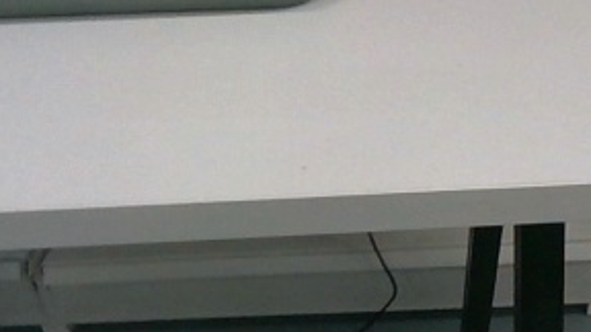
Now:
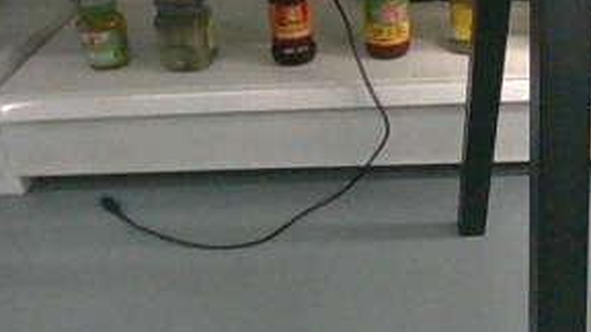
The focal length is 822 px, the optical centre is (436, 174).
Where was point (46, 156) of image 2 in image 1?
[88, 305]
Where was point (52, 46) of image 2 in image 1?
hidden
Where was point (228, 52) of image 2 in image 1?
hidden
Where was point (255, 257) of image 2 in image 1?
out of view
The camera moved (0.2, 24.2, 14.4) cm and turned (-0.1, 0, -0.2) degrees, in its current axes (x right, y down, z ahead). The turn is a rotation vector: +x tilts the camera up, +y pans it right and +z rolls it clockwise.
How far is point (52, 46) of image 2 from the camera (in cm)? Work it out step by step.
Match in image 1: hidden, so can't triangulate
Estimated depth: about 130.4 cm
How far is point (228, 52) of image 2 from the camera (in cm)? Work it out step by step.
Match in image 1: hidden, so can't triangulate
Estimated depth: about 125.6 cm
